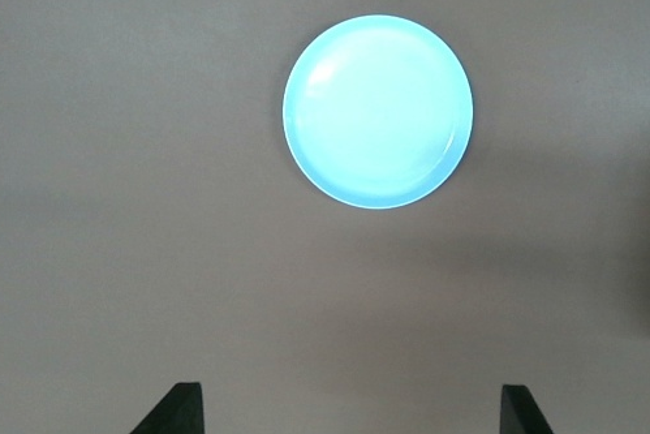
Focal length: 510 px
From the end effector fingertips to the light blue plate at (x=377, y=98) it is 0.384 meters.
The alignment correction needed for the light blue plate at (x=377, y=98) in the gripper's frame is 0.004 meters to the right and 0.154 meters up.
